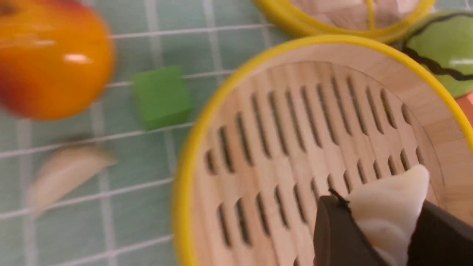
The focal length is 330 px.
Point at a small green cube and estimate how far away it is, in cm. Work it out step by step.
Location: (162, 96)
Edges: (157, 69), (169, 125)
Apparent size = √((169 - 157)² + (125 - 69)²) = 57 px
Physical size ≈ 4.2 cm
Depth = focal length · physical size / apparent size = 330 · 4.2 / 57 = 24.3 cm
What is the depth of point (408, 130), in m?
0.281
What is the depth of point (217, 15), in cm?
29.8
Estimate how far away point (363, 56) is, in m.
0.260
